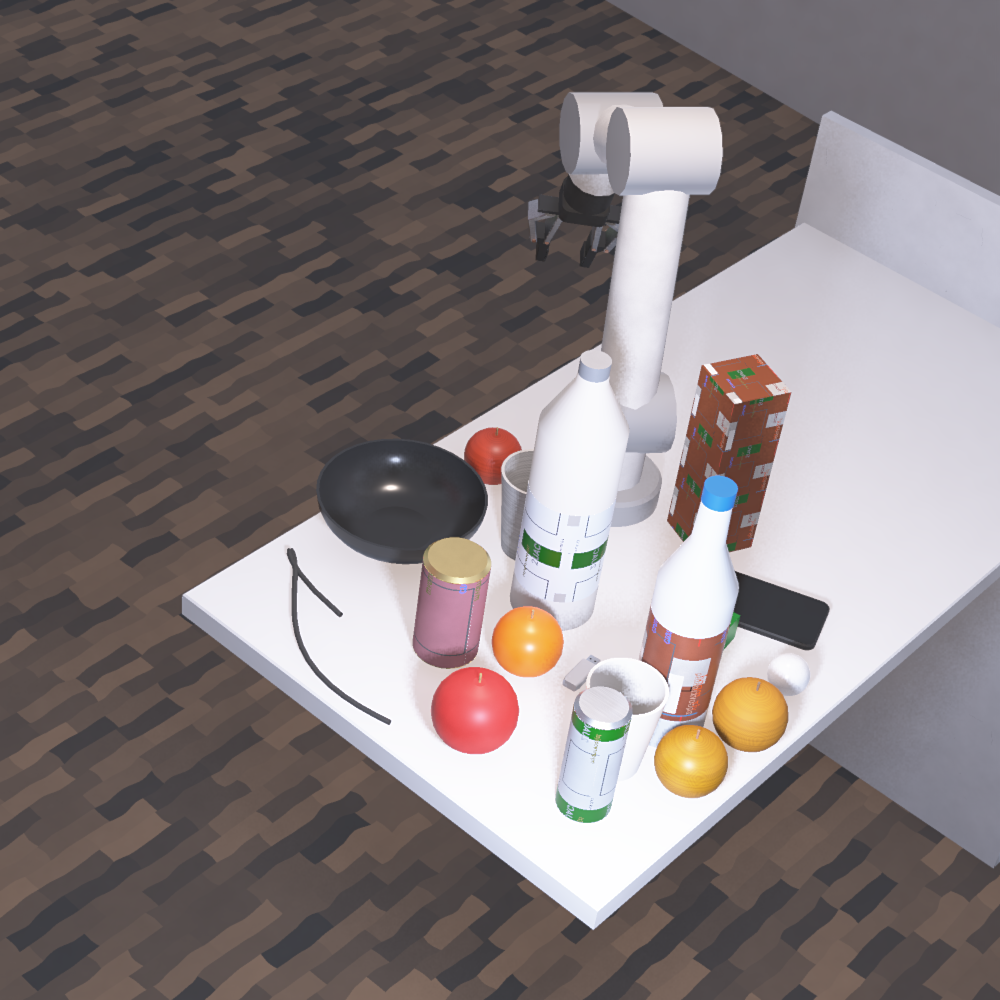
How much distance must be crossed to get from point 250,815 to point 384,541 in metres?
0.907

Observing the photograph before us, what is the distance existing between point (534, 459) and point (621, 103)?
41.8 centimetres

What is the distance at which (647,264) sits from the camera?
2.128 metres

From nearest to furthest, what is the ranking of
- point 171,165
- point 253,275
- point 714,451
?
point 714,451
point 253,275
point 171,165

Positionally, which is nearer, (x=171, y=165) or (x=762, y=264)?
(x=762, y=264)

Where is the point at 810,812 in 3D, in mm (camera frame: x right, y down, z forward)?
(458, 461, 3143)

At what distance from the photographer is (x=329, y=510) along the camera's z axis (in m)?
2.228

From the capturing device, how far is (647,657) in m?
2.005

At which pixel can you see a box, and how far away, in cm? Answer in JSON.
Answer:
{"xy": [731, 443], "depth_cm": 217.5}

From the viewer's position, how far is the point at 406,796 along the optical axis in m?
3.073

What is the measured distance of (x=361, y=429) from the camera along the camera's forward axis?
3.706 metres

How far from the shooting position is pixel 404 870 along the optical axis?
296.9 centimetres

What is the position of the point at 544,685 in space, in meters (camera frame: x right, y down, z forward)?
(0.044, 0.183, 2.103)

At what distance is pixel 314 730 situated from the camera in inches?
124.04

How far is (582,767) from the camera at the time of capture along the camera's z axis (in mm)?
1921

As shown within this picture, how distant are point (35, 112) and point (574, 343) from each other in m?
1.265

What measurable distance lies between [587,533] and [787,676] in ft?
0.801

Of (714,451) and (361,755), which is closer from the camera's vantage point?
(714,451)
